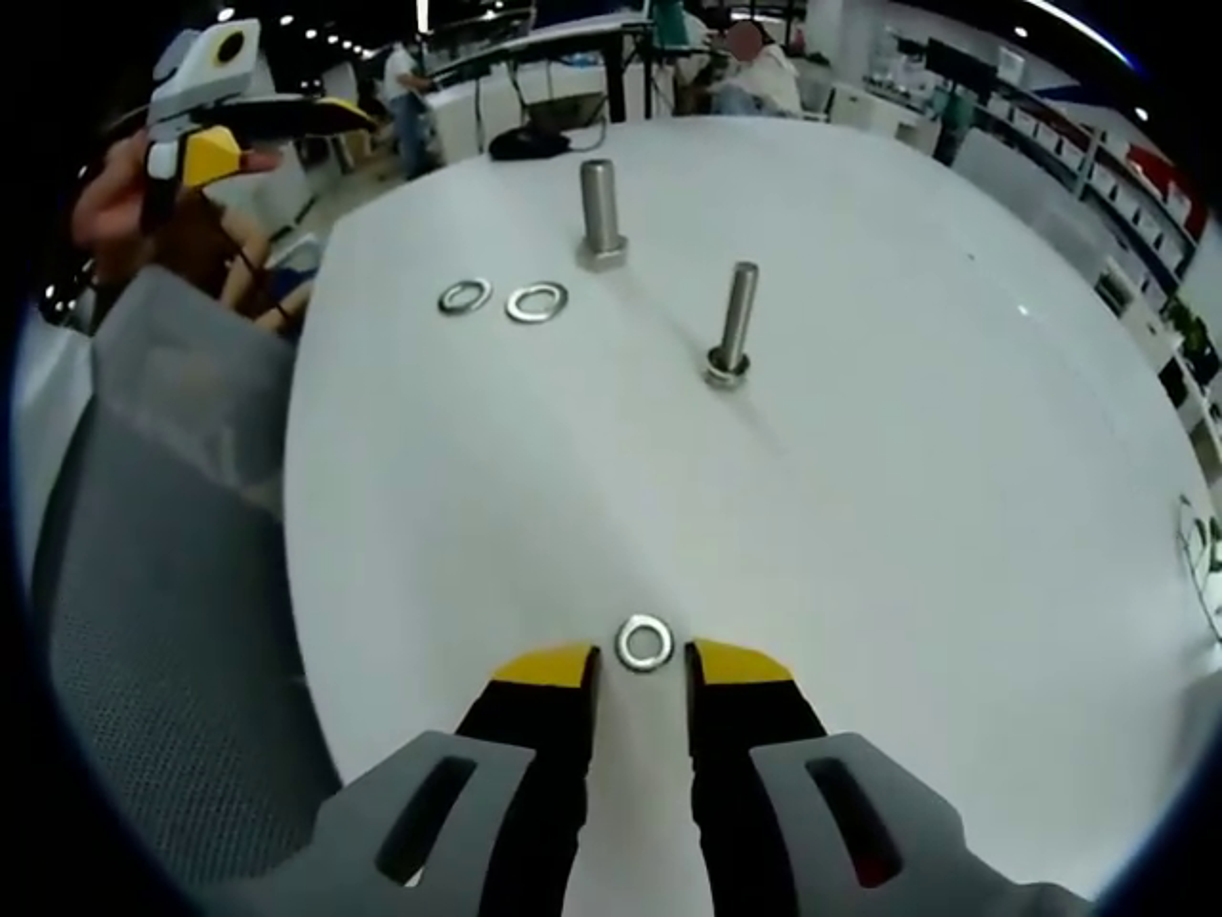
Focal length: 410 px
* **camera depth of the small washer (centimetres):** 12.5
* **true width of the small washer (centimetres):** 1.9
